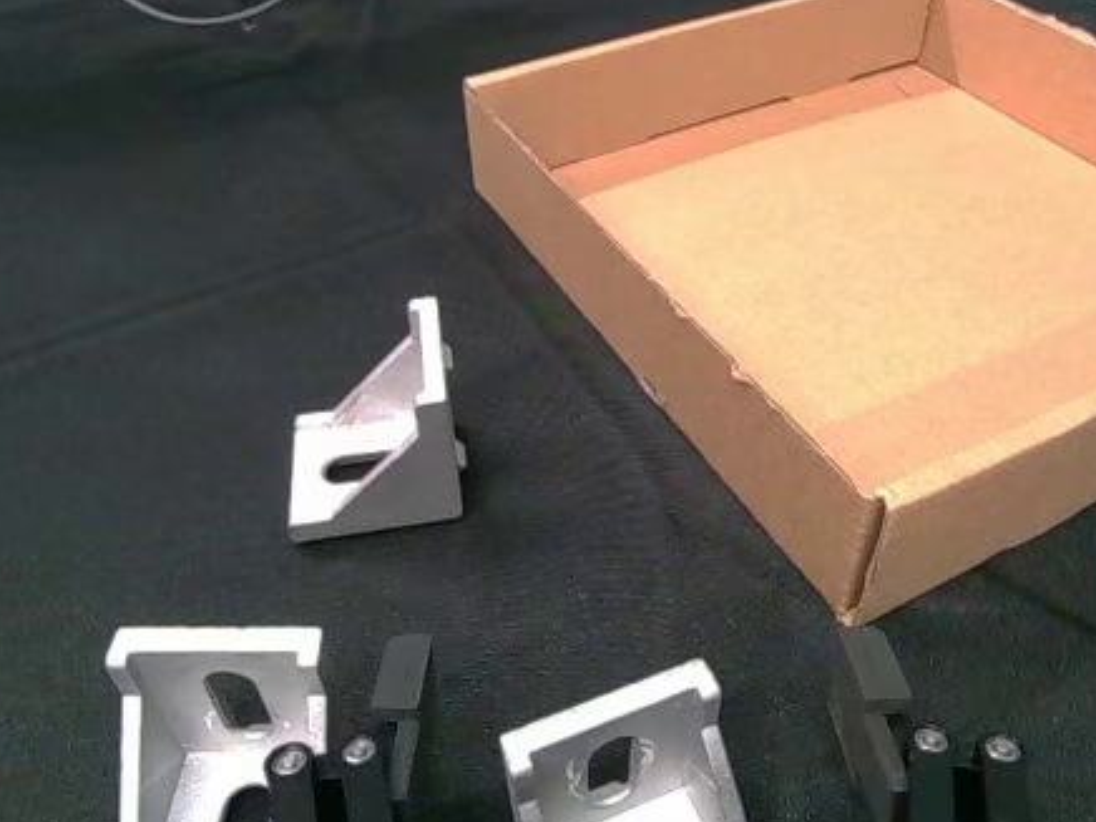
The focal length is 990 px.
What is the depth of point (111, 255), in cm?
31.8
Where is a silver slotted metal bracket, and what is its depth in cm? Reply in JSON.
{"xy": [622, 772], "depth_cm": 16.9}
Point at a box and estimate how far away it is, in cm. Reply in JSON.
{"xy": [946, 265], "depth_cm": 30.4}
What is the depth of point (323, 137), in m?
0.37
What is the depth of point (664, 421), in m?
0.26
